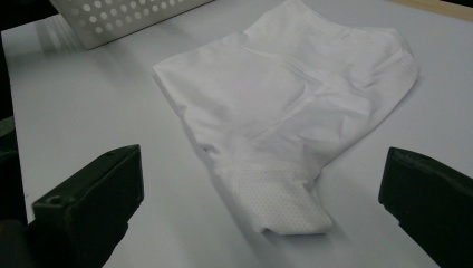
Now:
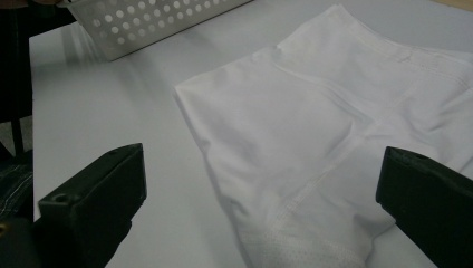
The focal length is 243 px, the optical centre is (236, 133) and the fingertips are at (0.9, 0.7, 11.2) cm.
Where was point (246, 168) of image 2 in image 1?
[218, 123]
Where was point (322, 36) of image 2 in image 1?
[282, 22]
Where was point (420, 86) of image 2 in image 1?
[357, 55]
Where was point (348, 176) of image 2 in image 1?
[301, 122]
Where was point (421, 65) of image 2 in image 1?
[358, 39]
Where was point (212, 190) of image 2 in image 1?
[189, 144]
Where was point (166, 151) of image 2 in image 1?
[147, 119]
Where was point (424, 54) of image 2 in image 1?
[360, 31]
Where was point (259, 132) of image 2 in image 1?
[228, 96]
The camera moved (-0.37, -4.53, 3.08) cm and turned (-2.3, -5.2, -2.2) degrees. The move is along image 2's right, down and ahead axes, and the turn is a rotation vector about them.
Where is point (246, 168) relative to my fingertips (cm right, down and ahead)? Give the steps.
Match in image 1: (218, 123)
Lens distortion: small
Without the rotation = (218, 123) rotated by (2.3, 5.2, 2.2) degrees = (241, 113)
Shift in y = 113 - 168 = -55 px
Pixels from centre = 113 - 133 = -20 px
Depth = (focal length × move down - pixels from centre × move ahead) / shift = (243 × (-4.53) - (-20) × 3.08) / (-55) = (-1100.79 - (-61.6)) / (-55) = -1039.19 / (-55) = 18.9 cm
Right of the camera = (x - centre x) × depth / focal length = (246 - 236) × 18.9 / 243 = 0.8 cm
Down from the camera = (y - centre y) × depth / focal length = (168 - 133) × 18.9 / 243 = 2.7 cm
From the fingertips = (right, down, depth) - fingertips = (0.8, 2.7, 18.9) - (0.9, 0.7, 11.2) = (-0.1, 2.0, 7.7) cm
If I closed now, would that point be between the fingertips? no
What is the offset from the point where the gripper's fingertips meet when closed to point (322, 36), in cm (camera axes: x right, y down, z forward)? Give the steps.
Match in image 1: (282, 22)
Lens distortion: small
Without the rotation = (282, 22) rotated by (2.3, 5.2, 2.2) degrees = (311, 10)
Shift in y = 10 - 36 = -26 px
Pixels from centre = 10 - 133 = -123 px
Depth = (focal length × move down - pixels from centre × move ahead) / shift = (243 × (-4.53) - (-123) × 3.08) / (-26) = (-1100.79 - (-378.84)) / (-26) = -721.95 / (-26) = 27.8 cm
Right of the camera ≈ 10.0 cm
Down from the camera ≈ -11.2 cm
From the fingertips = (right, down, depth) - fingertips = (10.0, -11.2, 27.8) - (0.9, 0.7, 11.2) = (9.1, -11.9, 16.6) cm
If I closed now, would that point be between the fingertips? no
